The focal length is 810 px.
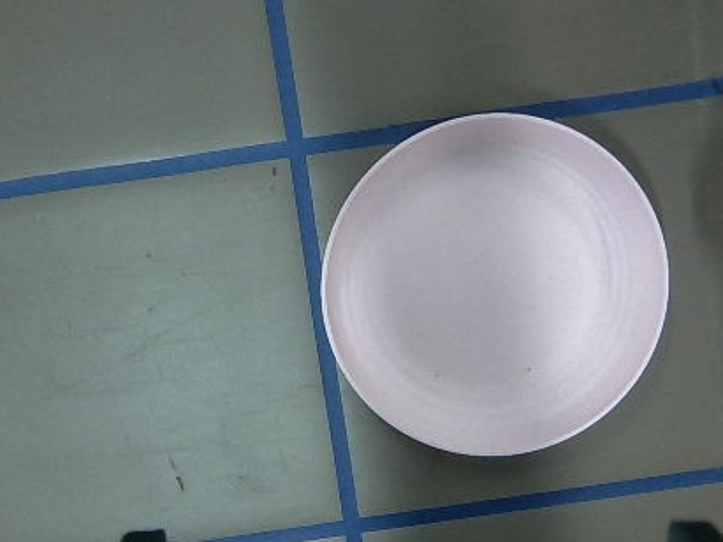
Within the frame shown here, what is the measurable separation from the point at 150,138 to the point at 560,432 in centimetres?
29.8

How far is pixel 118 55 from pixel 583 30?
0.270m

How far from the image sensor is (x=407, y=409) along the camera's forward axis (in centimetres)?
49.3

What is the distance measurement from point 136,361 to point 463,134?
240 mm

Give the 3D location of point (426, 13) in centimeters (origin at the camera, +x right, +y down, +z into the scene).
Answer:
(3.8, -14.9, 46.7)

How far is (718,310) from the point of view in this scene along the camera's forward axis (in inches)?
19.76

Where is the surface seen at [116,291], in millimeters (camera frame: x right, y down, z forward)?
(-148, 12, 491)

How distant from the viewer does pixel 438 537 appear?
52.4 centimetres

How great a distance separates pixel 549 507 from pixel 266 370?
20.0 cm

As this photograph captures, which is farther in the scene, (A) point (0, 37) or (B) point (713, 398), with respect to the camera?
(B) point (713, 398)

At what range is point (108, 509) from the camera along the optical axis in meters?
0.515

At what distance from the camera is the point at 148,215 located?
48.3cm

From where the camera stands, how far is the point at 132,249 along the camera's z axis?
0.487 m

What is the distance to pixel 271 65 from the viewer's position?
0.470 m

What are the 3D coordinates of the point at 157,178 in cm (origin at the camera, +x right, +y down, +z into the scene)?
(-12.1, -5.5, 48.0)

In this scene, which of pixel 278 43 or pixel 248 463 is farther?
pixel 248 463

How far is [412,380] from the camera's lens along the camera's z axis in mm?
498

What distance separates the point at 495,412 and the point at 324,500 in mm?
121

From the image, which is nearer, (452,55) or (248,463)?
(452,55)

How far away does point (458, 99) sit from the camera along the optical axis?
47.6 cm

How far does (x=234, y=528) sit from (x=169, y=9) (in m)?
0.320
